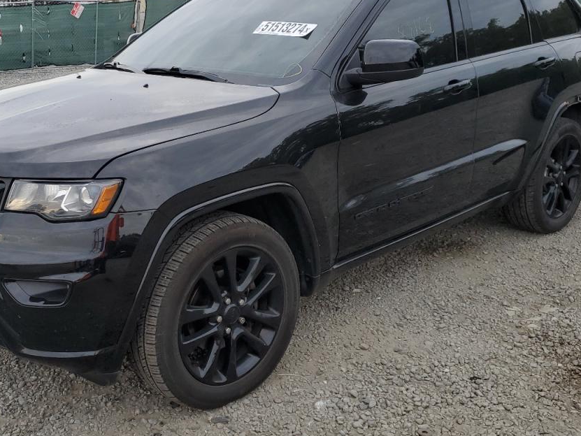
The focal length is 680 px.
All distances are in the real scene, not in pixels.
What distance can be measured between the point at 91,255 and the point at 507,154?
112 inches

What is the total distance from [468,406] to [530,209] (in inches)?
83.7

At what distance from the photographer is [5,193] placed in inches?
93.8

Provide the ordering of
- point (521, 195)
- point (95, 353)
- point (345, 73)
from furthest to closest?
point (521, 195) → point (345, 73) → point (95, 353)

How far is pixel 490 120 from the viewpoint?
4.04 m

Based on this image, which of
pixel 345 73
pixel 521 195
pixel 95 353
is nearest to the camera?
pixel 95 353

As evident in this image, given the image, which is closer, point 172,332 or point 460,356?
point 172,332

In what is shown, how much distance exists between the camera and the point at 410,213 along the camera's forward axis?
3618mm

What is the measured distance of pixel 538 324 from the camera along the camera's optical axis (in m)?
3.75

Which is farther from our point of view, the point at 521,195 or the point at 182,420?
the point at 521,195

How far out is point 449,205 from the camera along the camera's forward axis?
390cm

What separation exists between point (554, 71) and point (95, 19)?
15.7 m

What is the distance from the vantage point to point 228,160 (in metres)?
2.64

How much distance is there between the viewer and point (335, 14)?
3312 millimetres

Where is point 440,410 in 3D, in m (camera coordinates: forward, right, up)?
(2.97, 0.64, -0.82)

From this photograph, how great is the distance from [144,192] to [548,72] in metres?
3.14

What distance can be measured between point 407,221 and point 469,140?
2.17ft

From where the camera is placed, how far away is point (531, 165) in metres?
4.52

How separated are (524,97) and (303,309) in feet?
6.36

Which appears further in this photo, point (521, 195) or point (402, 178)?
point (521, 195)

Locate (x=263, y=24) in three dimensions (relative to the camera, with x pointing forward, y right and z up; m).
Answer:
(3.47, -0.14, 1.01)

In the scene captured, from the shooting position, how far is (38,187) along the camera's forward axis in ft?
7.73

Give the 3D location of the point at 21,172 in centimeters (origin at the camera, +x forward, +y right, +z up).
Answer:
(236, -96, 16)
